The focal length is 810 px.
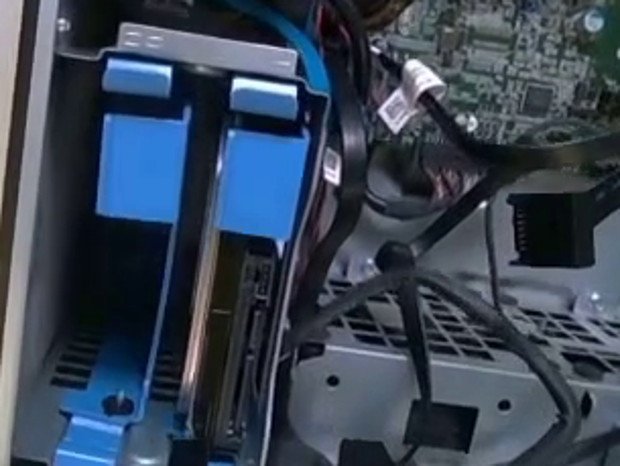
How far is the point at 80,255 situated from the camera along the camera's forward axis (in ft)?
1.014

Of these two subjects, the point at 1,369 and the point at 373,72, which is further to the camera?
the point at 373,72

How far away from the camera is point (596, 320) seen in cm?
37.7

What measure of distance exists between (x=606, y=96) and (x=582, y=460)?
0.150 meters

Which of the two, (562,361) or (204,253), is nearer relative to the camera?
(204,253)

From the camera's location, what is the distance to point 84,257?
1.060 ft

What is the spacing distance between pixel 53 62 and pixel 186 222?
0.062 m

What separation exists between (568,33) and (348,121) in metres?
0.147

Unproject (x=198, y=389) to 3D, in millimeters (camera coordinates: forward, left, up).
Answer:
(218, 31, -43)

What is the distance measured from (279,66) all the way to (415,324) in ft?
0.380

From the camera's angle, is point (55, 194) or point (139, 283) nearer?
point (55, 194)

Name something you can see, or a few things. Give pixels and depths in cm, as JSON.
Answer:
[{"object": "flat plug", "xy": [547, 222], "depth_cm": 15.3}, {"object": "disk", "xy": [242, 312], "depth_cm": 21.5}, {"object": "grey drive cage", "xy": [165, 43], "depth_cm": 19.1}]

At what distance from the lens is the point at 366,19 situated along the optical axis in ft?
0.903

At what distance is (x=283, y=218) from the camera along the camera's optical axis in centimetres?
20.5

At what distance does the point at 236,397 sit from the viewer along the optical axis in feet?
0.725

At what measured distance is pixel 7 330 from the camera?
0.188 meters

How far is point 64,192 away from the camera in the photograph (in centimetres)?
24.2

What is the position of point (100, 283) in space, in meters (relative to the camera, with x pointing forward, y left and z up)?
(0.344, 0.092, -0.022)
